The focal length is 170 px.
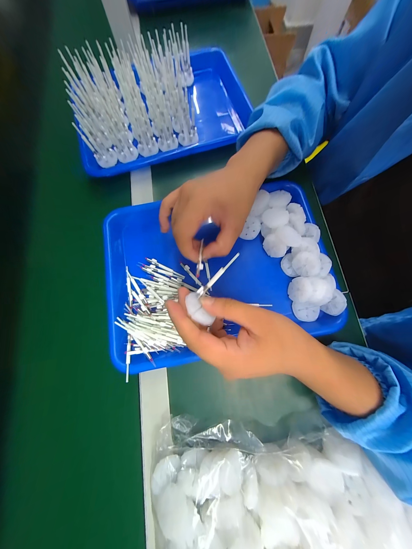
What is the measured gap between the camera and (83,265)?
0.714 meters

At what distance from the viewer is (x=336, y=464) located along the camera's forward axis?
197mm

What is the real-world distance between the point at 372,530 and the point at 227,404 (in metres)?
0.172

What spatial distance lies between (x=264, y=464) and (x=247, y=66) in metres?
0.947

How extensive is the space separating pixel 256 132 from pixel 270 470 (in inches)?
16.89

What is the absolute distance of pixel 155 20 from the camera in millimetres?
474

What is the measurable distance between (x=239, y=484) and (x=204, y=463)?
45 mm

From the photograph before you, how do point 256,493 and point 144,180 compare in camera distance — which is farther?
point 144,180

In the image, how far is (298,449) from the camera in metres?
0.210

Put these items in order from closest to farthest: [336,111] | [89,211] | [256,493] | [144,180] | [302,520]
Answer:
[302,520] → [256,493] → [336,111] → [144,180] → [89,211]

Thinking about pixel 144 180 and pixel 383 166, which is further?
pixel 144 180

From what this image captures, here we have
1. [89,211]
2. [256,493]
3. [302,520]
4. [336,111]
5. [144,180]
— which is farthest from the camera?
[89,211]

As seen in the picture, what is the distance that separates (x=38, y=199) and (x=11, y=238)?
0.155m

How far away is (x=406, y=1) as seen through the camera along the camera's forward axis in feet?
0.545

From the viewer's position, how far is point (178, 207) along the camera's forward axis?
0.670ft

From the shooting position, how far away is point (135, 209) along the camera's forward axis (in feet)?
0.932

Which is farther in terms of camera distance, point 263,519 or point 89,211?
point 89,211

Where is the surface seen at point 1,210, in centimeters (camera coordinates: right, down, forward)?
(-62.2, -19.5, 52.7)

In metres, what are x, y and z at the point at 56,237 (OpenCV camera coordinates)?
(-0.555, -0.136, 0.641)

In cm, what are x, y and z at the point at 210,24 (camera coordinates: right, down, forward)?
(1.2, -65.9, 45.6)

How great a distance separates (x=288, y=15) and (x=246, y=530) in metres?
2.498

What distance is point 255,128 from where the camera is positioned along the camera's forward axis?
0.242 m

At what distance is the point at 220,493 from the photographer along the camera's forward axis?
0.187m
